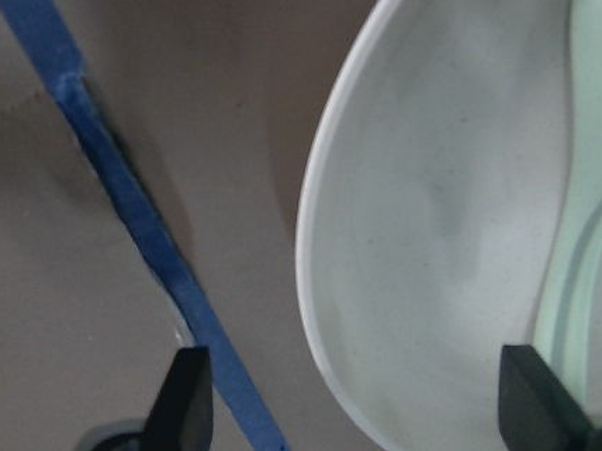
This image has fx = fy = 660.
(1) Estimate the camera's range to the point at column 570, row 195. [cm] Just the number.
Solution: 16.9
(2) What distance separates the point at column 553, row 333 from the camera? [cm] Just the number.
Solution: 19.2
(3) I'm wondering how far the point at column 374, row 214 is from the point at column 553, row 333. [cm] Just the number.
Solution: 6.8
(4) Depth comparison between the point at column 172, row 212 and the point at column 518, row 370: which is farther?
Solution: point at column 172, row 212
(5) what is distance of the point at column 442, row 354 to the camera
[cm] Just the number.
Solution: 20.0
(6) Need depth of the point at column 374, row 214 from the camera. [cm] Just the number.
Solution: 17.1
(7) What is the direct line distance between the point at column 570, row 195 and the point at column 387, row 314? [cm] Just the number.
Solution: 5.8
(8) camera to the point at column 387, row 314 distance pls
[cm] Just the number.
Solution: 18.6
